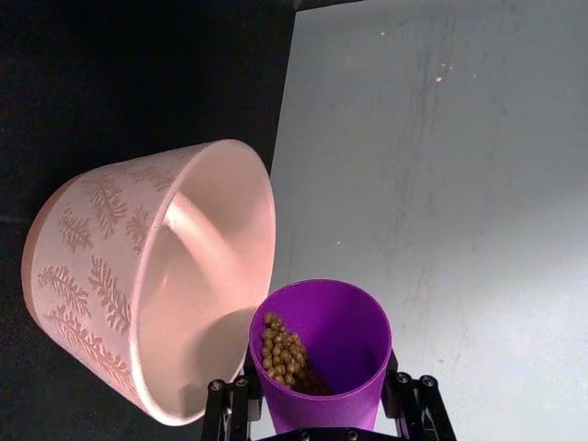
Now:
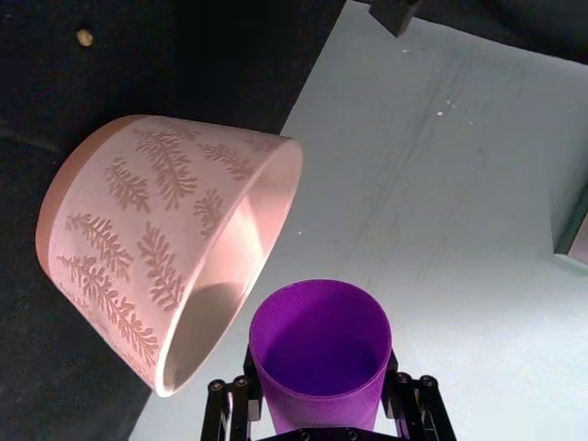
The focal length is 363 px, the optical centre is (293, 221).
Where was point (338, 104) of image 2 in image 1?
[335, 107]
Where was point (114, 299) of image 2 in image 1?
[86, 338]
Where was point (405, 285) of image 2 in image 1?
[463, 261]
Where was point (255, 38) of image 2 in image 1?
[200, 69]
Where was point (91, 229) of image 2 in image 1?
[55, 279]
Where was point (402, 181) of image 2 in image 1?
[424, 158]
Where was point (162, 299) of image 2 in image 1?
[117, 324]
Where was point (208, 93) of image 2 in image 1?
[166, 132]
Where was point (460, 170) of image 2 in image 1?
[480, 126]
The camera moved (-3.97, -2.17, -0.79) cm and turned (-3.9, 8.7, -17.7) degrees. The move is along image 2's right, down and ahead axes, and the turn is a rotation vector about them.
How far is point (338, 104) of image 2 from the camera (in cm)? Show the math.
In image 1: (335, 107)
Lens distortion: small
Corrected for the turn = (335, 107) rotated by (3.9, -8.7, 17.7) degrees = (318, 91)
Parallax in x = 318 - 338 = -20 px
Pixels from centre = 318 - 293 = 25 px
Depth = (focal length * move right - pixels from centre * move ahead) / parallax = (363 * (-3.97) - 25 * (-0.79)) / (-20) = (-1441.11 - (-19.75)) / (-20) = -1421.36 / (-20) = 71.1 cm
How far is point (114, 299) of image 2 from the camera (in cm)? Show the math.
In image 1: (86, 338)
Lens distortion: small
Corrected for the turn = (86, 338) rotated by (3.9, -8.7, 17.7) degrees = (-16, 240)
Parallax in x = -16 - 114 = -130 px
Pixels from centre = -16 - 293 = -309 px
Depth = (focal length * move right - pixels from centre * move ahead) / parallax = (363 * (-3.97) - (-309) * (-0.79)) / (-130) = (-1441.11 - 244.11) / (-130) = -1685.22 / (-130) = 13.0 cm
